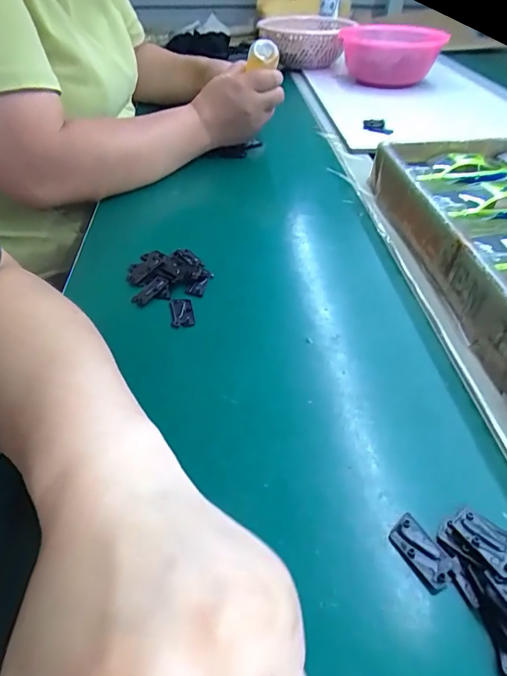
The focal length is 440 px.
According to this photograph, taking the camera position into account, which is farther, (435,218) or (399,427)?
(435,218)

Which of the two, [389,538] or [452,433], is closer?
[389,538]

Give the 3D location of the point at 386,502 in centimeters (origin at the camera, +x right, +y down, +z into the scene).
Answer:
(7.2, 8.9, 24.0)

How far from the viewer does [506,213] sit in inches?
16.38

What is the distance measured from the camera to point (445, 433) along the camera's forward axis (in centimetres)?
27.3

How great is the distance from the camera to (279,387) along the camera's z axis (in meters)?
0.305

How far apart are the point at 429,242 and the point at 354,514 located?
0.826 ft

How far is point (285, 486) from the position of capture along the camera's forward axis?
24.6 centimetres

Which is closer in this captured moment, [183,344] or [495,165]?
[183,344]

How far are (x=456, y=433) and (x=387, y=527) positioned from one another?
0.080 metres

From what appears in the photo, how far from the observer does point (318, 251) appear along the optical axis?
0.529 m

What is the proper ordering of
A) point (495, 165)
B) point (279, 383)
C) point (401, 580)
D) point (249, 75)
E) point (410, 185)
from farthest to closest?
1. point (249, 75)
2. point (495, 165)
3. point (410, 185)
4. point (279, 383)
5. point (401, 580)

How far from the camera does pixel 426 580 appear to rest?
210mm

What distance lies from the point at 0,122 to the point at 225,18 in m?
0.945

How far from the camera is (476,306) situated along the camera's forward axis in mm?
318

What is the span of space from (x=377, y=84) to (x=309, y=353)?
0.657 m

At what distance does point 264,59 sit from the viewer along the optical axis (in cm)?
52.1

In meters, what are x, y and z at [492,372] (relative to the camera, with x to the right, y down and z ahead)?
(0.158, 0.023, 0.295)

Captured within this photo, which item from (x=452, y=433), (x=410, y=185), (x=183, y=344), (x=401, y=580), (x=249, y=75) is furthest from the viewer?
(x=249, y=75)

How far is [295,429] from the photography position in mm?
275

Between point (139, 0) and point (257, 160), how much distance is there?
26.64 inches

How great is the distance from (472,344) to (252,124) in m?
0.392

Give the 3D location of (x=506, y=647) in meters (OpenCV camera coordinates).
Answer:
(0.107, 0.131, 0.189)
